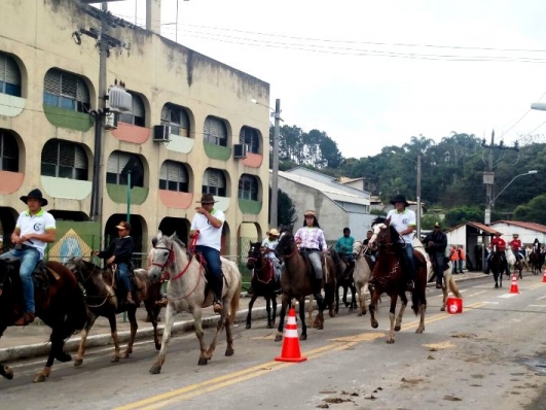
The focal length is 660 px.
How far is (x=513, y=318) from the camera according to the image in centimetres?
1699

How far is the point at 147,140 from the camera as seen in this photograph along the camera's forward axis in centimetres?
3350

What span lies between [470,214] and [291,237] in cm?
6549

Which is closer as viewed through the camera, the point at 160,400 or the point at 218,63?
the point at 160,400

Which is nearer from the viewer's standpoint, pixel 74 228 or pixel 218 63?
pixel 74 228

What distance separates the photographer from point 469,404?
25.3 ft

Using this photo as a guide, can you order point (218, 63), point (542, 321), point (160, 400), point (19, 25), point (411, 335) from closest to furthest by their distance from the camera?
point (160, 400)
point (411, 335)
point (542, 321)
point (19, 25)
point (218, 63)

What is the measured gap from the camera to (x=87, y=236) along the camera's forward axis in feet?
59.2

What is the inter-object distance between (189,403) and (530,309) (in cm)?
1477

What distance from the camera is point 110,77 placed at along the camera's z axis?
101 ft

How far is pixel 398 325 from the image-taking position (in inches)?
527

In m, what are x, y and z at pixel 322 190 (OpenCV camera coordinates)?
(4.39, -1.33, 58.74)

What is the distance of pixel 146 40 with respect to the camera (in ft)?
108

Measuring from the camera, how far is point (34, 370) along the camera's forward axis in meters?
10.5

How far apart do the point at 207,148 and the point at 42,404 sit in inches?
1223

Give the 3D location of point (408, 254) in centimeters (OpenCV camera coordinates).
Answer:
(275, 101, 1339)

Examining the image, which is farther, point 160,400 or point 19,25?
point 19,25

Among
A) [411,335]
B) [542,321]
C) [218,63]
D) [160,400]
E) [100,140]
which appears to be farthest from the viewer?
[218,63]

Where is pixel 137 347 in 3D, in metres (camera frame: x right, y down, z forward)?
(-2.67, 2.80, 12.99)

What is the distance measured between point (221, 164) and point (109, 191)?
9372 millimetres

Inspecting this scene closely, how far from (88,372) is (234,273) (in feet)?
10.2

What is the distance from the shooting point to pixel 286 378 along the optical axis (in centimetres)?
900

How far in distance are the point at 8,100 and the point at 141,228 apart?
1066 cm
